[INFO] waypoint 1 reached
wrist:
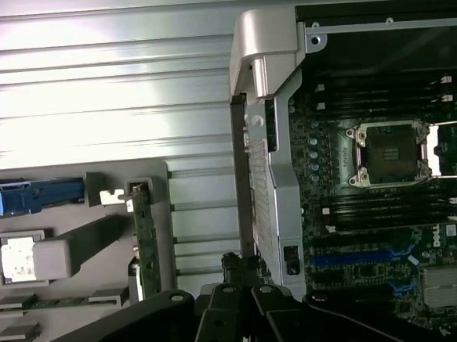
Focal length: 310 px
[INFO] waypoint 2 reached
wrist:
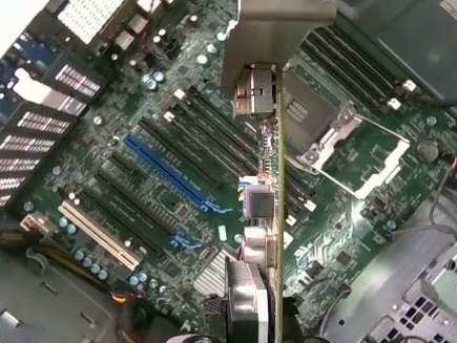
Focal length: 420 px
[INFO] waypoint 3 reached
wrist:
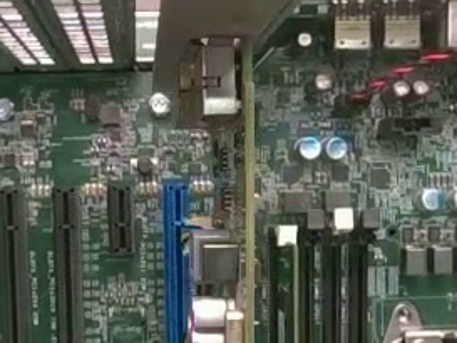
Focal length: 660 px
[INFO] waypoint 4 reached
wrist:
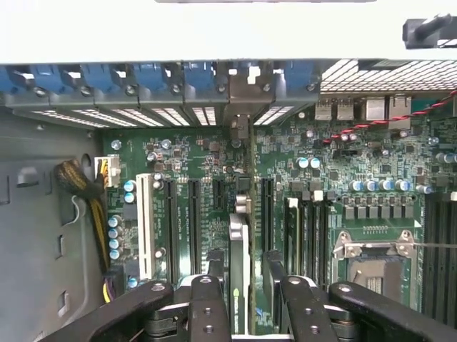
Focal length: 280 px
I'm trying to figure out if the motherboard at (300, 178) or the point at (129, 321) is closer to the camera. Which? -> the point at (129, 321)
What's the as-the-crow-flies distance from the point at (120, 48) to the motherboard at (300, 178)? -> about 18.6 cm
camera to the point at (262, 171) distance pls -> about 23.8 cm
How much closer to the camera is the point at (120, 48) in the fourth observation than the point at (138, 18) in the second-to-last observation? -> 9.3 cm
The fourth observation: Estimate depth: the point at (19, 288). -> about 14.4 cm
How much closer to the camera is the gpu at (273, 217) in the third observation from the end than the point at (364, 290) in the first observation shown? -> 22.1 cm
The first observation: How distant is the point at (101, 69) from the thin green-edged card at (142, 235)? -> about 20.6 cm
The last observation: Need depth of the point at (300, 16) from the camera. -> about 8.5 cm
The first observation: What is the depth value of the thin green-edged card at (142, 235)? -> about 29.5 cm
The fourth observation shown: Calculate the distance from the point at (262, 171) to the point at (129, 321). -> about 17.2 cm
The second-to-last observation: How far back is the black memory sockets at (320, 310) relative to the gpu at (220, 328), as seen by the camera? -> about 11.3 cm
